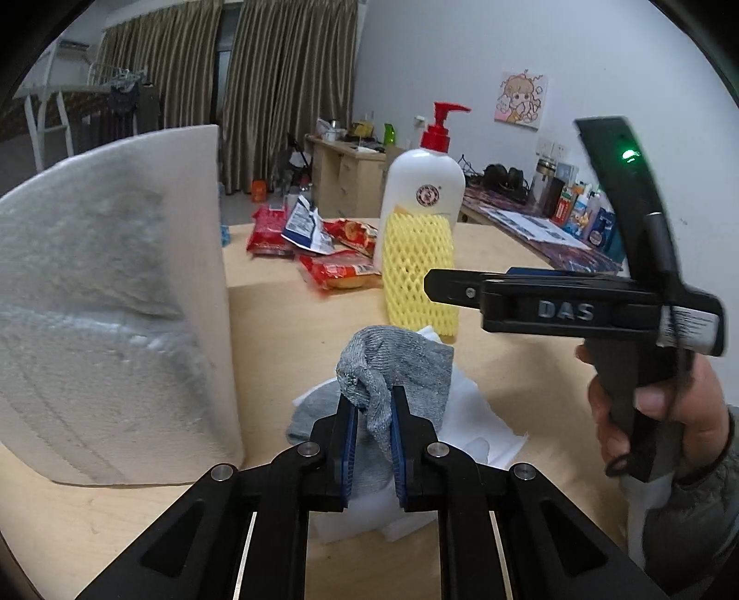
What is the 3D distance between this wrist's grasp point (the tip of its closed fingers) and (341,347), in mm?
96

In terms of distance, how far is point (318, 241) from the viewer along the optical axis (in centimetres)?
32.5

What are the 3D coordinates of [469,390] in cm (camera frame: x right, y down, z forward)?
(7.2, 5.0, 19.5)

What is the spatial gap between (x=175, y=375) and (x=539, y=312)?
128 mm

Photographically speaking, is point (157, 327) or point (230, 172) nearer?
point (157, 327)

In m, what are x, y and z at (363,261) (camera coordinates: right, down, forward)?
(-0.008, -0.063, 0.292)

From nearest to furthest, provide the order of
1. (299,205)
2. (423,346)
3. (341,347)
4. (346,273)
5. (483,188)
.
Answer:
(423,346) → (341,347) → (346,273) → (299,205) → (483,188)

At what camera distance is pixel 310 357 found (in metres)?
0.209

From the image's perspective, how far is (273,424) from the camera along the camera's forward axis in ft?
0.527

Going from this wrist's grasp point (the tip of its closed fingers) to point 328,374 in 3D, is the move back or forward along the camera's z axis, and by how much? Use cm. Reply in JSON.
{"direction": "forward", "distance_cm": 6.9}

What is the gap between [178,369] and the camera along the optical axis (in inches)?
2.82

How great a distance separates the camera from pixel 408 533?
0.119 metres

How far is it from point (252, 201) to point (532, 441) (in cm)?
322.4

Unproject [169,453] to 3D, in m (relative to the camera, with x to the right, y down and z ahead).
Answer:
(-0.090, 0.059, 0.093)

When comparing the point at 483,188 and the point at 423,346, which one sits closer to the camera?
the point at 423,346

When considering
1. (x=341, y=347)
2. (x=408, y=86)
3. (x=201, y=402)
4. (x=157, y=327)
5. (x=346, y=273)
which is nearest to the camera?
(x=157, y=327)

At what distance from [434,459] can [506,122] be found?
1.541 m

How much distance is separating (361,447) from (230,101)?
3584 mm

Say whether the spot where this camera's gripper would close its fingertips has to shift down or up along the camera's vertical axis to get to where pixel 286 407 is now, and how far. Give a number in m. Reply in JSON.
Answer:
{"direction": "down", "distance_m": 0.021}

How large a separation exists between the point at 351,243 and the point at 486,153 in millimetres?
1330

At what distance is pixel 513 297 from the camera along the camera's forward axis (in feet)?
0.320

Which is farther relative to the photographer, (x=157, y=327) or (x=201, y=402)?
(x=201, y=402)

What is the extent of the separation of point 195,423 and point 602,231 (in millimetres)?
1130

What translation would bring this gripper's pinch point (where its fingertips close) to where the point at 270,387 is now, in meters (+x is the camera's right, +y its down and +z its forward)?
(-0.068, 0.010, 0.051)

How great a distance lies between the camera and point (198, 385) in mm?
82

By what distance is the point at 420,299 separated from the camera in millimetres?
234

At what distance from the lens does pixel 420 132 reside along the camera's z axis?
66.60 inches
